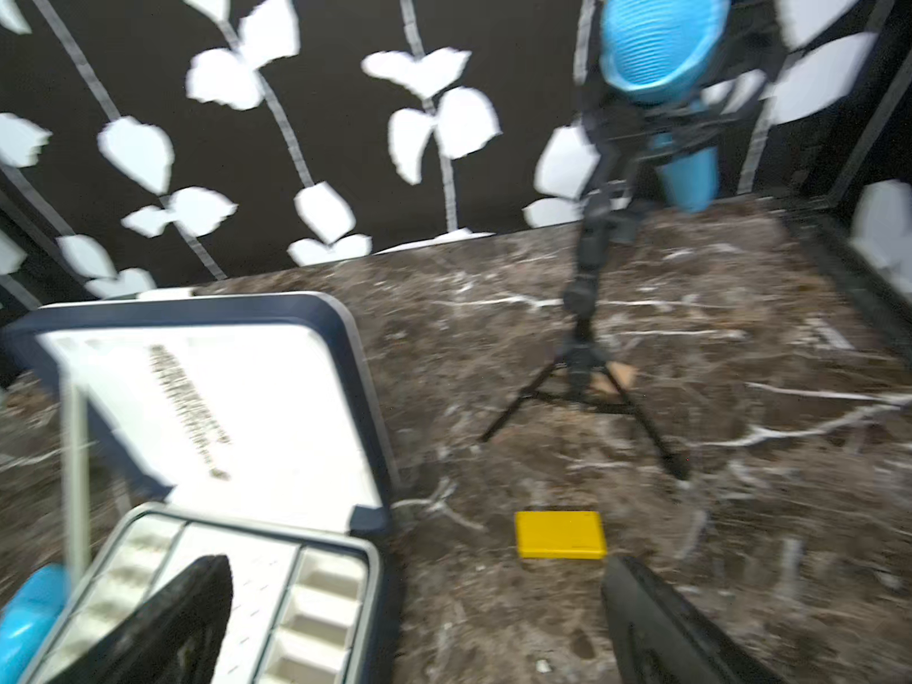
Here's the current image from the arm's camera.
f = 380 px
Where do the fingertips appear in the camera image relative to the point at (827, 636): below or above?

above

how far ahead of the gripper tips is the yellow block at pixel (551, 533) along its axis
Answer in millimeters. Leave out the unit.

144

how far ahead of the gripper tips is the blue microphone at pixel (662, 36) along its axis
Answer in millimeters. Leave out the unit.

162

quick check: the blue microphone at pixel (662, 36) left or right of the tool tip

right

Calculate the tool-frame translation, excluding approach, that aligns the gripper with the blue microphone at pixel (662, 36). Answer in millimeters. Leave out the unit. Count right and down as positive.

+116, -131

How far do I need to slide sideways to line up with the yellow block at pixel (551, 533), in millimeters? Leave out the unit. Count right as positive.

+106

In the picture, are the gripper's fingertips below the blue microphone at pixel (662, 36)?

yes

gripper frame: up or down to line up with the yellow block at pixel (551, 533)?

down

